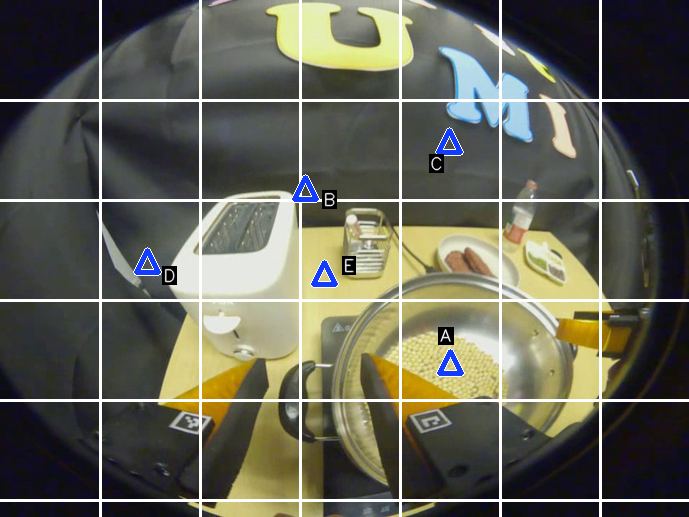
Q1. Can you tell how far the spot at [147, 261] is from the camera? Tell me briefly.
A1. Close to 47.8 cm.

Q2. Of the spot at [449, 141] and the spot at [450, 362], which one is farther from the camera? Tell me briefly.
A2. It's the spot at [449, 141].

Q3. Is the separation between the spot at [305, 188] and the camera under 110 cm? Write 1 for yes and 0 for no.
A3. 1

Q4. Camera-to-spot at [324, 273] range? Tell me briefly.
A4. 43.9 cm from the camera.

